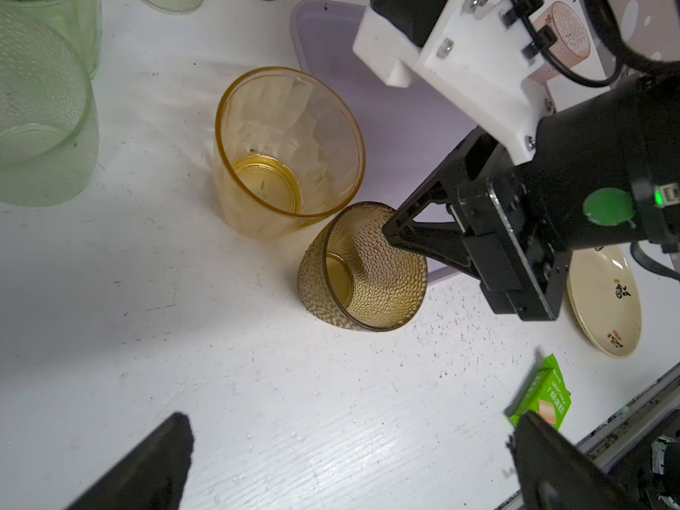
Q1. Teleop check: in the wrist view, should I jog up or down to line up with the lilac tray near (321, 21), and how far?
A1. Approximately 0.114 m up.

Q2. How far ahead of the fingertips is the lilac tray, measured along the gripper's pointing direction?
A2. It's 0.320 m.

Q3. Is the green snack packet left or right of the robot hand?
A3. Hmm, right.

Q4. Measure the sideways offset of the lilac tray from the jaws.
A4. About 0.025 m to the left.

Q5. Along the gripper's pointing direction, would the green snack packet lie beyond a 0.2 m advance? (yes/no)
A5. no

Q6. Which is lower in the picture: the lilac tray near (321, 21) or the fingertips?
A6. The fingertips are lower in the picture.

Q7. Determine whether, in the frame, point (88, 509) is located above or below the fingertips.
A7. In the frame, point (88, 509) is below the fingertips.

